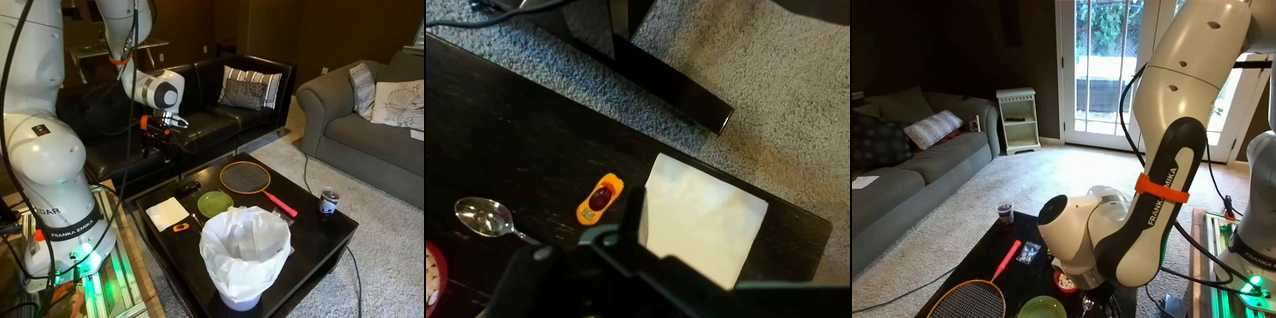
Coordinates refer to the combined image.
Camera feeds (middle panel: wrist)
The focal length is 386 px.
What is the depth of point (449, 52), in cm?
49.7
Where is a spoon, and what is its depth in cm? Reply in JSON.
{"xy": [484, 216], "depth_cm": 46.9}
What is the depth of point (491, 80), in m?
0.499
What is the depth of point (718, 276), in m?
0.516
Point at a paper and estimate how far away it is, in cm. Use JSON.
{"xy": [709, 209], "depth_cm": 52.0}
